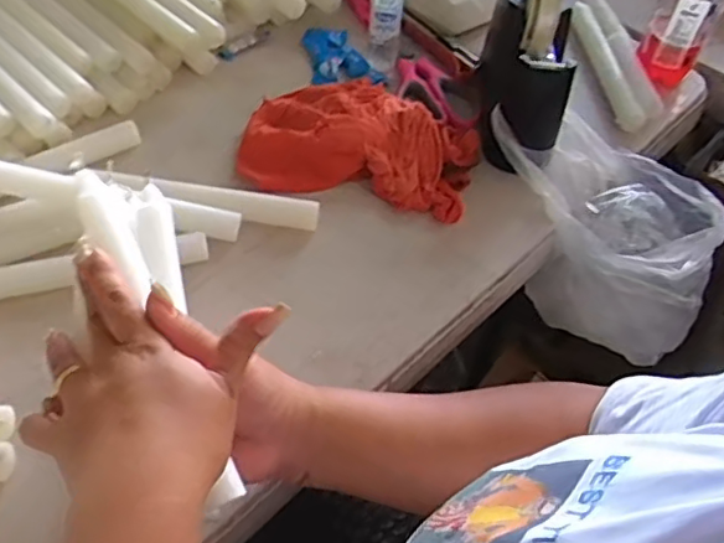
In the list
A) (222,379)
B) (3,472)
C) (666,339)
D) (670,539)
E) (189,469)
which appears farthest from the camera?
(666,339)

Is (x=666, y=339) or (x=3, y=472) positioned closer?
(x=3, y=472)

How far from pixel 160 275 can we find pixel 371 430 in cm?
15.1

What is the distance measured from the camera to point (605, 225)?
0.587 meters

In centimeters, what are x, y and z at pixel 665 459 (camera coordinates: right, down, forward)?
(11.7, 7.3, 27.6)

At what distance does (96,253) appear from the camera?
37.5 centimetres

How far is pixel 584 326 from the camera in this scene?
66.6 centimetres

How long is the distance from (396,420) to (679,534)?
0.199 metres

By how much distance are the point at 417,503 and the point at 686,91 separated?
1.787 feet

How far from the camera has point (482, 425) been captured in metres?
0.416

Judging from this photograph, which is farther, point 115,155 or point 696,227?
point 696,227

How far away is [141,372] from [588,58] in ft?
1.937

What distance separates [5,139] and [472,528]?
0.482 metres

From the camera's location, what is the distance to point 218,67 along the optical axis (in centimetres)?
68.4

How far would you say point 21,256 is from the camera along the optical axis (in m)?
0.496

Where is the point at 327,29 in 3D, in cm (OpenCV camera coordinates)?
(-3.6, -25.5, 74.2)

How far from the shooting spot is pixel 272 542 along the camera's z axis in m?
0.567

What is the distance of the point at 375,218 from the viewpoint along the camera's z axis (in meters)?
0.573

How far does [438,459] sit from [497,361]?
2.473 feet

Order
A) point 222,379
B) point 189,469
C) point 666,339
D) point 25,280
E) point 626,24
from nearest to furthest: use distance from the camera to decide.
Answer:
point 189,469, point 222,379, point 25,280, point 666,339, point 626,24

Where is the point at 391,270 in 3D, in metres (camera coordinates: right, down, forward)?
(0.023, 0.000, 0.552)

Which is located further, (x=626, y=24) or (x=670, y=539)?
(x=626, y=24)

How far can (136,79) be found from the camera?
2.103ft
